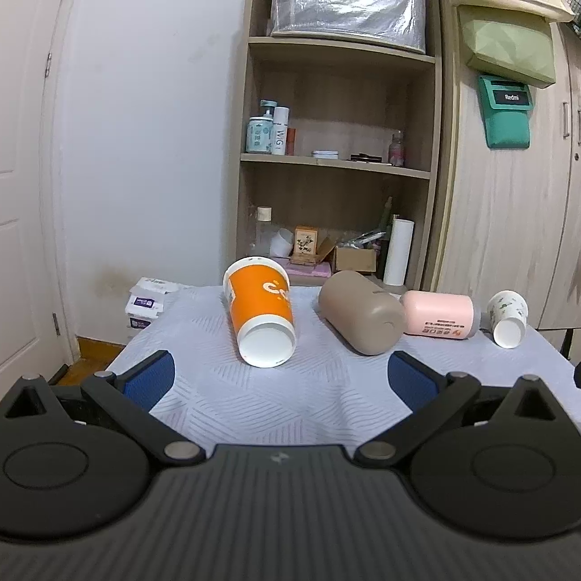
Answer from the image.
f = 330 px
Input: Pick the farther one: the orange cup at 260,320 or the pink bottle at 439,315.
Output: pink bottle
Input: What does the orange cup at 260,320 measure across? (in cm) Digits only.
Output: 6.9
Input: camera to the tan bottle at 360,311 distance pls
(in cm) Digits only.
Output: 35.9
